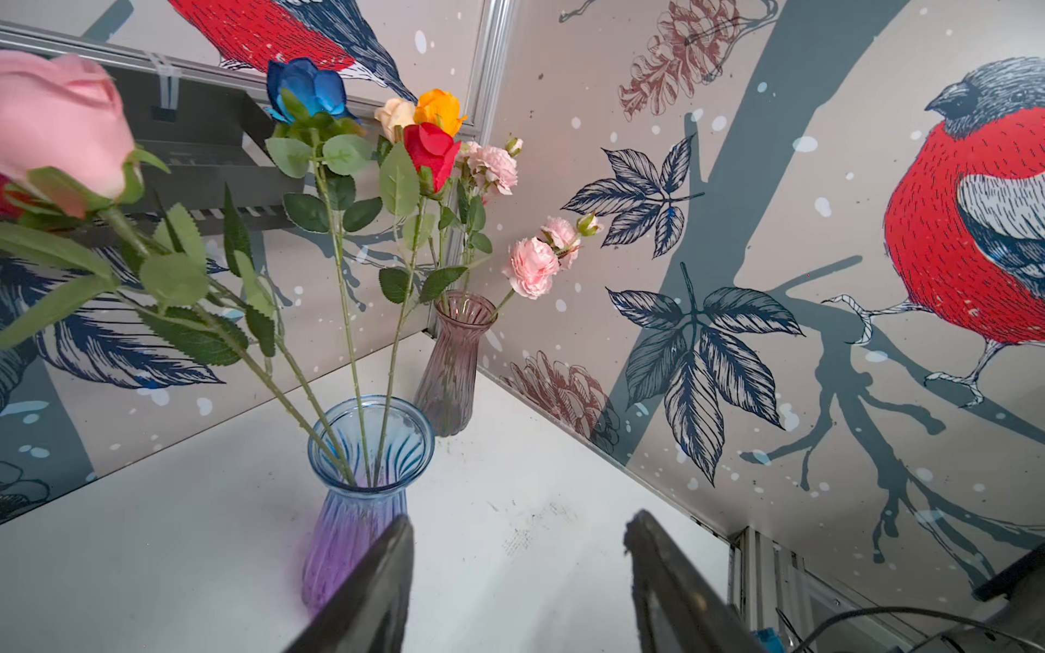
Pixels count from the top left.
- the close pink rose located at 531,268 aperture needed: 0.06 metres
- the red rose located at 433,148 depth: 0.33 metres
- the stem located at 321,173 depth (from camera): 0.31 metres
